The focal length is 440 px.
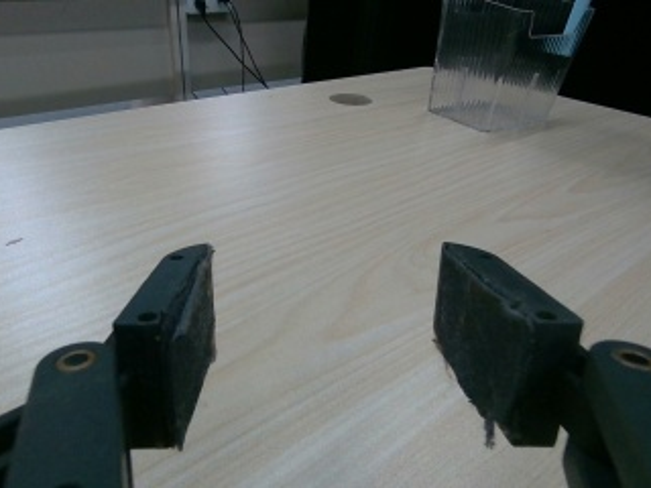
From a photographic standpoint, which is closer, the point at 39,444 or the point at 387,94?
the point at 39,444

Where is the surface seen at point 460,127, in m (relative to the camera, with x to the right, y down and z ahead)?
(0.131, -0.115, 0.444)

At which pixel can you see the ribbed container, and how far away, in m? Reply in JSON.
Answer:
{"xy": [503, 64], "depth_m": 0.395}

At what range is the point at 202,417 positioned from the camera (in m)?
0.151

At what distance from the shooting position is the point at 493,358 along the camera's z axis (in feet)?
0.264

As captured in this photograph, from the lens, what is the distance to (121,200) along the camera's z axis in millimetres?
271

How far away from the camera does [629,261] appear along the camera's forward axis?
10.34 inches

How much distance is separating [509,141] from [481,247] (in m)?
0.201

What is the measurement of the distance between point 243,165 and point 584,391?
29.3 centimetres

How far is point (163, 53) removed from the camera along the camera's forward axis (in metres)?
1.379

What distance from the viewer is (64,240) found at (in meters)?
0.231

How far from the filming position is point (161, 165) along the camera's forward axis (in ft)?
1.046

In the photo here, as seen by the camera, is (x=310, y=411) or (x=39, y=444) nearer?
(x=39, y=444)

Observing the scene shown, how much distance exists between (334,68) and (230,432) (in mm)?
1474

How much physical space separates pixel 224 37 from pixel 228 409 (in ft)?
5.142

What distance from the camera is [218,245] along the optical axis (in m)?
0.240

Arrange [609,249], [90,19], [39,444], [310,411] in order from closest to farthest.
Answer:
[39,444] → [310,411] → [609,249] → [90,19]

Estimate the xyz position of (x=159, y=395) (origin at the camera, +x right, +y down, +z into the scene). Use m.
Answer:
(-0.026, 0.024, 0.067)
